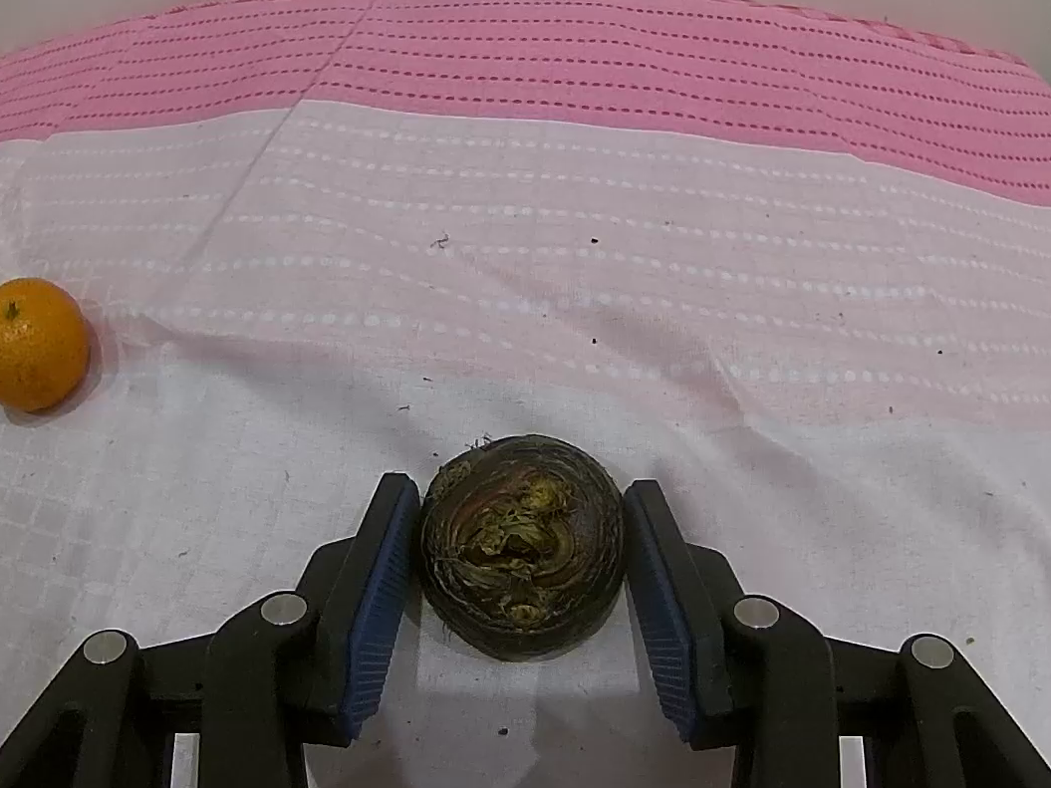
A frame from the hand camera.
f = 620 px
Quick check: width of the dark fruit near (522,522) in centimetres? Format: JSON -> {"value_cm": 3.6}
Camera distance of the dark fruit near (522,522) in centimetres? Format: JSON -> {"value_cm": 9.8}
